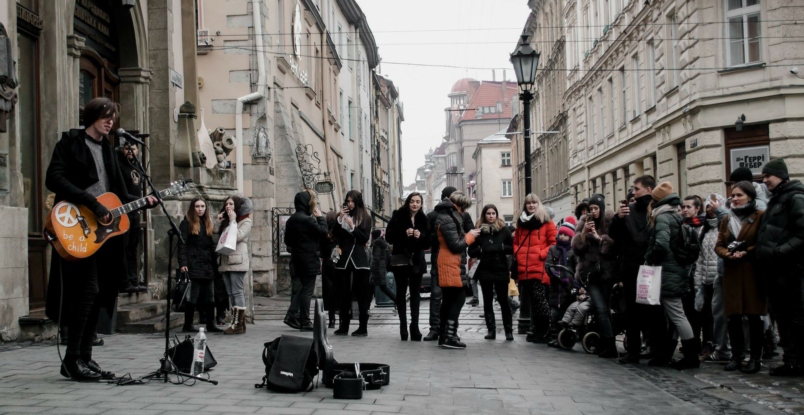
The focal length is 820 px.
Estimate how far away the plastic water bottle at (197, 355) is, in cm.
651.6
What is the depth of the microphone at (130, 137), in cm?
629.7
